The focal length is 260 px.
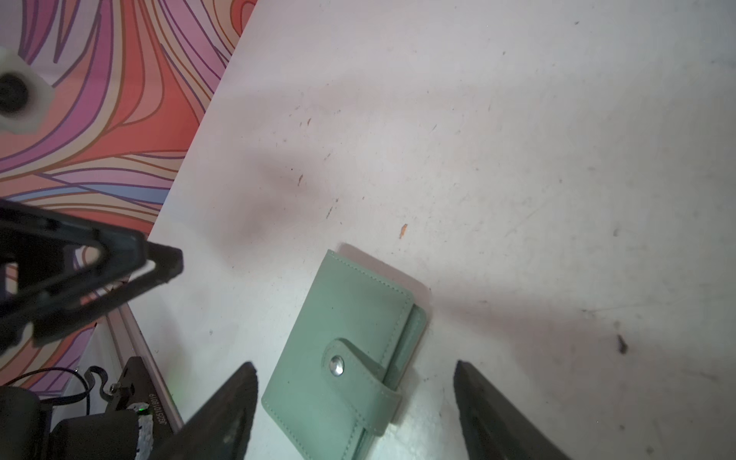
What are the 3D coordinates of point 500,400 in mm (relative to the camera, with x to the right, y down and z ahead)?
(41, 44, 71)

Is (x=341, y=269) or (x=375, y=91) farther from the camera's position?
(x=375, y=91)

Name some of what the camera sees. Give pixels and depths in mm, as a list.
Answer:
- card holder (350, 318): 154 mm

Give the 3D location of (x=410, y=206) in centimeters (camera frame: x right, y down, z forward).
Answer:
(3.8, -1.4, 17.1)

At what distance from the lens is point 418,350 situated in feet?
0.463

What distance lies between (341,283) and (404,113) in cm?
12.9

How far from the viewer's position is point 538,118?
142 mm

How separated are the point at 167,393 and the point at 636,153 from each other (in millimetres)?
398

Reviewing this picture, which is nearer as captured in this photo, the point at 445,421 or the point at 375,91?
the point at 445,421

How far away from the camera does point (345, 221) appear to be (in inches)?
7.82

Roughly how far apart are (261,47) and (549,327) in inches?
19.03

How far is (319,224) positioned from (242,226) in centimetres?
11.2

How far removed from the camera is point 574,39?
144mm

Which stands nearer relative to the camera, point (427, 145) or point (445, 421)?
point (445, 421)

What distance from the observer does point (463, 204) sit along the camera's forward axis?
0.151 meters

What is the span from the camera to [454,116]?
17.2cm

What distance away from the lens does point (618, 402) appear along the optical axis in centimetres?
9.5

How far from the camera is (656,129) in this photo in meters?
0.114
